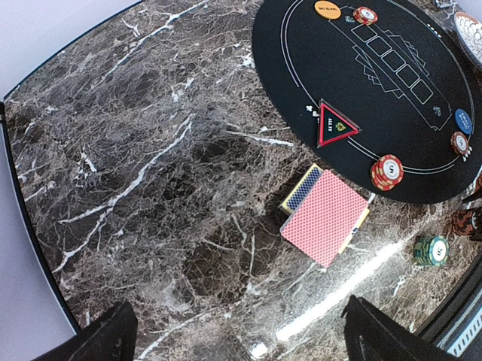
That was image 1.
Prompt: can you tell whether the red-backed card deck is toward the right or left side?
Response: right

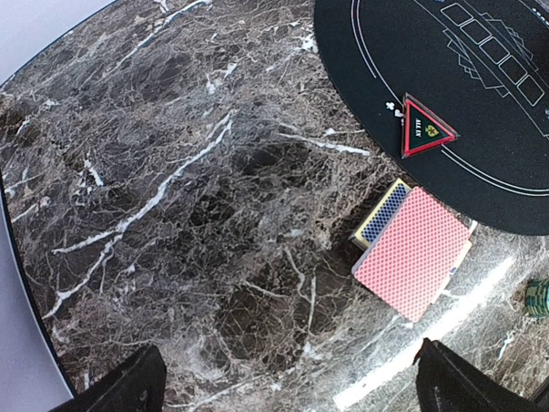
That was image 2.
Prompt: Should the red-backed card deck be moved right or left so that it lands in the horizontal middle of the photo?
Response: left

